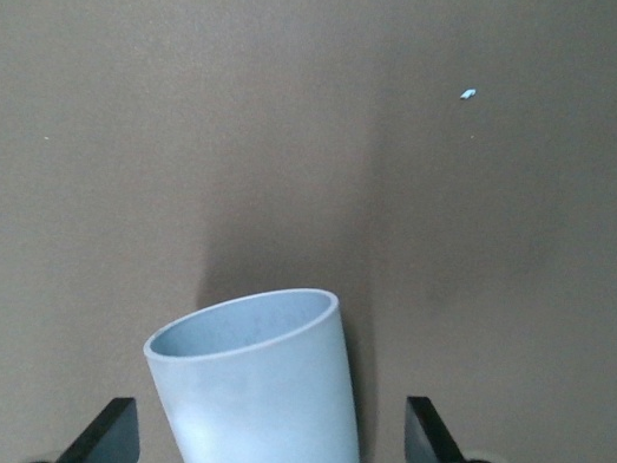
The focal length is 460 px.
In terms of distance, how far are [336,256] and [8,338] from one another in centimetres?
16.4

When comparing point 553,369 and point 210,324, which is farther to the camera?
point 553,369

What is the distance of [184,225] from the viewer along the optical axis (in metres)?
0.22

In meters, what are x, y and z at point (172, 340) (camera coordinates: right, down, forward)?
(-0.057, 0.046, 0.187)

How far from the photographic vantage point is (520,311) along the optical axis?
22.5 centimetres

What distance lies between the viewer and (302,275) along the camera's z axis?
22.0cm

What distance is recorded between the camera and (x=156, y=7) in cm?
22.0

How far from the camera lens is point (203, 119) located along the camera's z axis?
22.0 cm

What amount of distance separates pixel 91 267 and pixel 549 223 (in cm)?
22.4

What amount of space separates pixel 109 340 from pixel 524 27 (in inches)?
9.93

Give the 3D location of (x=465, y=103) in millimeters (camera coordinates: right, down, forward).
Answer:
(76, -62, 226)

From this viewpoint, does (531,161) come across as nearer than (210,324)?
No

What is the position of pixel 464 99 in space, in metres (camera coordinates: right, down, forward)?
(0.075, -0.064, 0.226)

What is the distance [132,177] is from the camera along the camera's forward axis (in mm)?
217

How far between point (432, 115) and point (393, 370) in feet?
0.41

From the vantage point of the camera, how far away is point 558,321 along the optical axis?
8.89 inches

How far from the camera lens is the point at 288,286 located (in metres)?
0.22

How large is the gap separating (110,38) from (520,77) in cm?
19.9

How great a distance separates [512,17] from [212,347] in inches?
8.33

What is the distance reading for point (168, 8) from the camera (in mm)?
220
